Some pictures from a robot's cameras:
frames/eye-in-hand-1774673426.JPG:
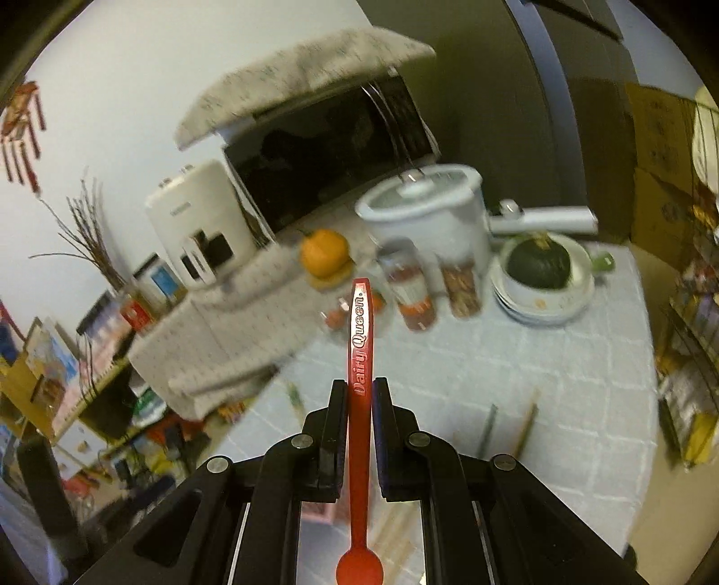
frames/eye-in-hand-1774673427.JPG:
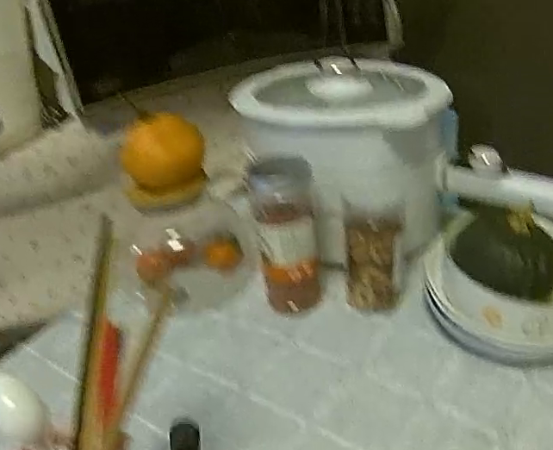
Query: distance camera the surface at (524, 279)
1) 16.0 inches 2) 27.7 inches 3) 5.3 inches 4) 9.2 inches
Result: 1) 16.0 inches
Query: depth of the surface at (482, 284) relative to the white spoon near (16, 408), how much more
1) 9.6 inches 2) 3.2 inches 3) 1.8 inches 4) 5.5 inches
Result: 4) 5.5 inches
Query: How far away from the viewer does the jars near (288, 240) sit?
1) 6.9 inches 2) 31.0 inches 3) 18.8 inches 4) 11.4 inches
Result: 3) 18.8 inches
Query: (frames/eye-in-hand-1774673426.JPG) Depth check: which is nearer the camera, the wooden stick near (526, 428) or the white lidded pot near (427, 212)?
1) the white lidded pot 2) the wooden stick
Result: 2) the wooden stick
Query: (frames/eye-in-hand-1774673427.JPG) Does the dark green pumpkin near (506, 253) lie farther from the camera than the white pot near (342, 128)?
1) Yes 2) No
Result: 2) No
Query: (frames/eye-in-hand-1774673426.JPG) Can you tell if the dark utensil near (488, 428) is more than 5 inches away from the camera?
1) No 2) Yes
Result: 2) Yes
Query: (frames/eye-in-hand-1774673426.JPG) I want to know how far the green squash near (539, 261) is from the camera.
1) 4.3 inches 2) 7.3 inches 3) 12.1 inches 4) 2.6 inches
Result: 3) 12.1 inches
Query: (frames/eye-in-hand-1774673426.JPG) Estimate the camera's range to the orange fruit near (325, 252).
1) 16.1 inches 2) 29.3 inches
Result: 1) 16.1 inches
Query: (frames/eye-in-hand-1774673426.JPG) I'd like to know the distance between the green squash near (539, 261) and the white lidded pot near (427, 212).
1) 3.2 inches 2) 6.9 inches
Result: 2) 6.9 inches
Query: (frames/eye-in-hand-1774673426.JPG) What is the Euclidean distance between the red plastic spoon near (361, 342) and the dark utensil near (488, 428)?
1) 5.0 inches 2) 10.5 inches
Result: 2) 10.5 inches
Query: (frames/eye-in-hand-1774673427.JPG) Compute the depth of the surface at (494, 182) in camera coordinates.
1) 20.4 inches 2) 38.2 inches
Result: 1) 20.4 inches
